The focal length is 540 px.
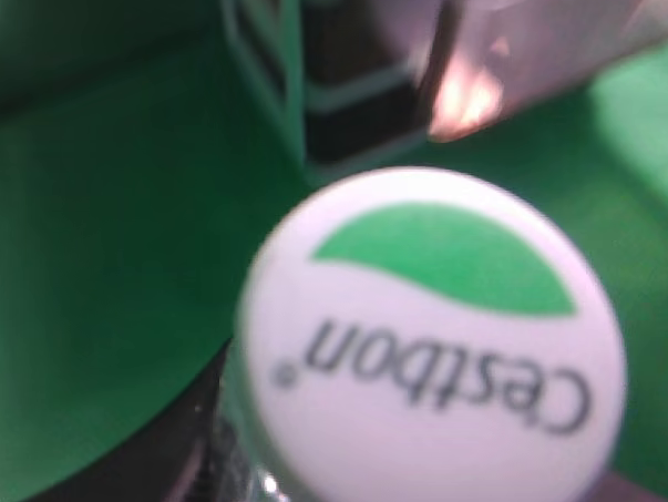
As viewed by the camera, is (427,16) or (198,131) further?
(198,131)

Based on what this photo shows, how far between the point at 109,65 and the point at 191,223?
7.98 inches

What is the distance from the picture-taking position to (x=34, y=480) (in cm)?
40.4

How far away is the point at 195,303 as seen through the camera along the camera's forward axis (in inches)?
18.90

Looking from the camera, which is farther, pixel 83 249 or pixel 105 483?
pixel 83 249

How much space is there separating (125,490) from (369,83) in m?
0.41

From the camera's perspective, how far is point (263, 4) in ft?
1.32

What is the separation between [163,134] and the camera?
0.58 m

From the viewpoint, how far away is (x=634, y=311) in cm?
47.1

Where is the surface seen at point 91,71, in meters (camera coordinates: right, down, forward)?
(-0.253, -0.187, 0.568)

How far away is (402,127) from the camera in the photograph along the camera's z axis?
506 mm

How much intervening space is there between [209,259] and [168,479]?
44.6 cm

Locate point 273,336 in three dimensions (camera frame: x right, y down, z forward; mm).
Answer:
(-7, 10, 63)

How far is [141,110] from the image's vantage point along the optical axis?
602mm

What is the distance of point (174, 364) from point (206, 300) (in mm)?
60

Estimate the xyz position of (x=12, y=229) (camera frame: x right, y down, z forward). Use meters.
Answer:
(-0.302, -0.020, 0.518)

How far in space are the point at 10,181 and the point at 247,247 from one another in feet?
0.83

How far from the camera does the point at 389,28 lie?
0.40m

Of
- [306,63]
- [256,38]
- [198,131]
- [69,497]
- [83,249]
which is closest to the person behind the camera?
[69,497]

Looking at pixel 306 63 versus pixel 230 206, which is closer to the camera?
pixel 306 63

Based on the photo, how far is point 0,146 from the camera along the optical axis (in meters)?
0.57

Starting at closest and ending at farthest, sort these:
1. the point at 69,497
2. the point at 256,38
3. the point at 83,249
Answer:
1. the point at 69,497
2. the point at 256,38
3. the point at 83,249

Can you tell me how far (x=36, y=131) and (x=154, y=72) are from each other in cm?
13.9
